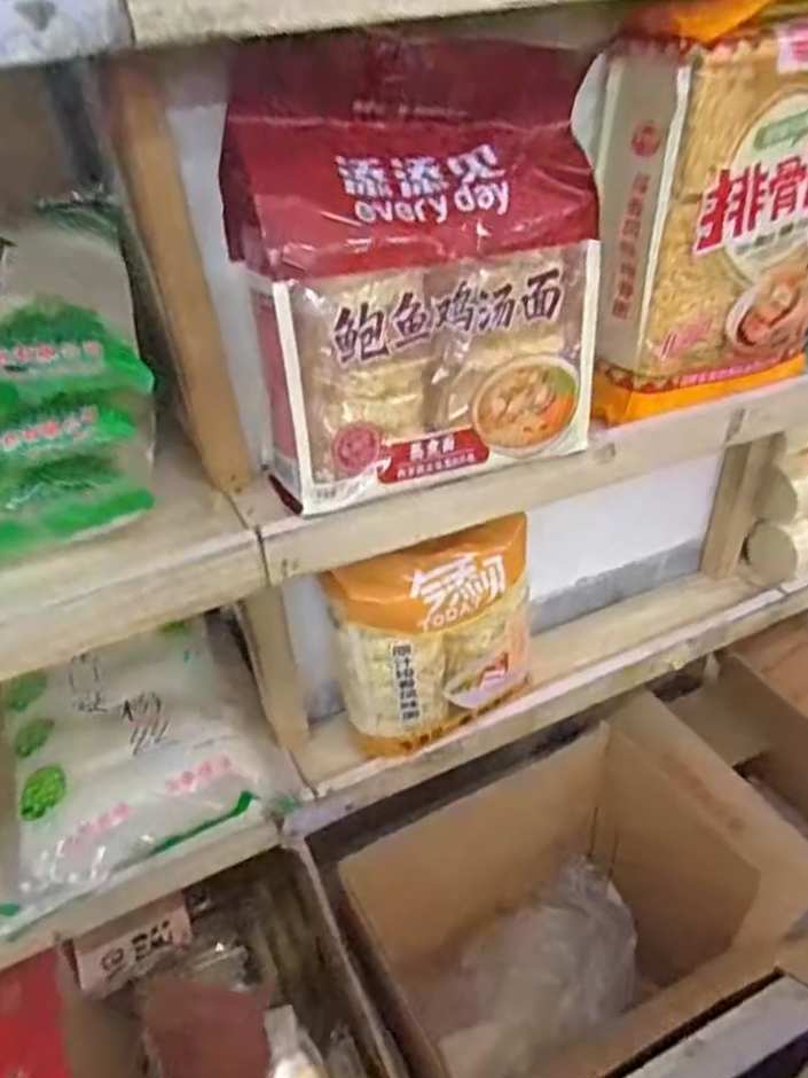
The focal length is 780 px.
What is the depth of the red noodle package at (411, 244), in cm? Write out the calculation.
Edge pixels: (384, 33), (384, 497)
Physical span ~ 28.5 cm
Span in pixels = 497 - 33 = 464 px
Depth = focal length * physical span / span in pixels = 780 * 28.5 / 464 = 47.9 cm
